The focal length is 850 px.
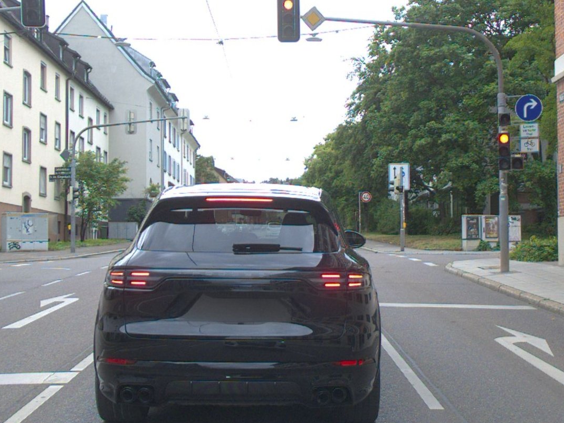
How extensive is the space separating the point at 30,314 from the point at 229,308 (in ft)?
26.9

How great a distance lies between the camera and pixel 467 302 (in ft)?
47.2

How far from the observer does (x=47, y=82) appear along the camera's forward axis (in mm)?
50124

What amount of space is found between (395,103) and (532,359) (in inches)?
1416

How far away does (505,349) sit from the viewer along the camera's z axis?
369 inches

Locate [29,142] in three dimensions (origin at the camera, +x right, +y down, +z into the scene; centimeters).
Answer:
(-1371, -359, 4665)

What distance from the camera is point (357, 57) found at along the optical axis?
2160 inches

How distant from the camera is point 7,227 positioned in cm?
3797

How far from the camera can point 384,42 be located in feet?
148

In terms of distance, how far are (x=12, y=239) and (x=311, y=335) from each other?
34.9 meters

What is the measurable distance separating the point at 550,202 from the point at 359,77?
14.2m

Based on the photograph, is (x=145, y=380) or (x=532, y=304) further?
(x=532, y=304)

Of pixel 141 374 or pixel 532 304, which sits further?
pixel 532 304

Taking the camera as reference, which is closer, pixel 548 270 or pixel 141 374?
pixel 141 374

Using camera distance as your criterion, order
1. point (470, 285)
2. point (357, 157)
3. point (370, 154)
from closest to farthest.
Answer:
point (470, 285), point (370, 154), point (357, 157)

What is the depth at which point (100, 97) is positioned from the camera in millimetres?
68512

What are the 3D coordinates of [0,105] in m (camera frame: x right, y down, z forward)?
(-13.61, -4.89, 41.50)

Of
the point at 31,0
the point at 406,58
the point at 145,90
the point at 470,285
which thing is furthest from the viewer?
the point at 145,90

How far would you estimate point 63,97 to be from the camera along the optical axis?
5391 centimetres

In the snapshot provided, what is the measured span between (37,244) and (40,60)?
14.1 metres

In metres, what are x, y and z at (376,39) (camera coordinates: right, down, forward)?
(5.09, -8.78, 45.44)

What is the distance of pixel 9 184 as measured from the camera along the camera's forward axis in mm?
43213

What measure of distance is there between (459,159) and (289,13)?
22.5 metres
